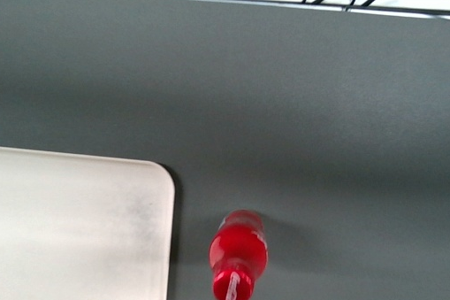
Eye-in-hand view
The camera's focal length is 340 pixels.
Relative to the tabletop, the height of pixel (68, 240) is 0.000 meters.
